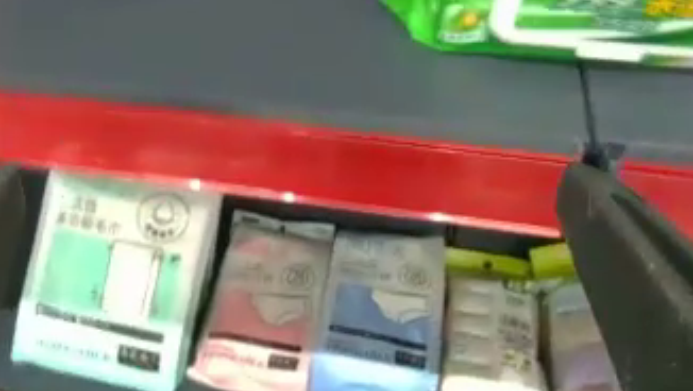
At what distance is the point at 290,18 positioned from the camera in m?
0.41

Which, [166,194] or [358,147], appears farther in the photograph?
[166,194]

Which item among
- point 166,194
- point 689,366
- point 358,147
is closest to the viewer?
point 689,366

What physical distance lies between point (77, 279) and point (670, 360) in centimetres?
66.3

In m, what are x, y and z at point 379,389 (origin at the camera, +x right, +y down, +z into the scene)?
(0.026, 0.184, 0.680)

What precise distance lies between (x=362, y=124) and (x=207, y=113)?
0.250ft

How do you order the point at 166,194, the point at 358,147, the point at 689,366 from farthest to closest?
the point at 166,194 → the point at 358,147 → the point at 689,366

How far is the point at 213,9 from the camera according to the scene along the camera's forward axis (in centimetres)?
40.7

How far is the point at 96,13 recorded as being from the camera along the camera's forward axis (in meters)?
0.40

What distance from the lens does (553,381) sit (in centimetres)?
70.2

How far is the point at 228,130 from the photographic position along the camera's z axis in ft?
1.14

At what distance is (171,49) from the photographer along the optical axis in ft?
1.23

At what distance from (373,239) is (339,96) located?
1.473ft

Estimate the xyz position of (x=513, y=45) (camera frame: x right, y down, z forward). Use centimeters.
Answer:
(8.0, -7.5, 38.1)

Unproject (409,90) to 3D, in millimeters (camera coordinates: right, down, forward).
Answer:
(28, -52, 364)

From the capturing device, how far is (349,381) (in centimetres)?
68.0

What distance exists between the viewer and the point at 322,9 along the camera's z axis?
0.41m

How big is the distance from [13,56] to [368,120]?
7.65 inches

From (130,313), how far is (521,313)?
39.1 centimetres

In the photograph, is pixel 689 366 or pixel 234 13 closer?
pixel 689 366

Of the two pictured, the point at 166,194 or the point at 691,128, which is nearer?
the point at 691,128

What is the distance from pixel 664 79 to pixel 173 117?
0.24m

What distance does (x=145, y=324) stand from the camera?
67.4 centimetres
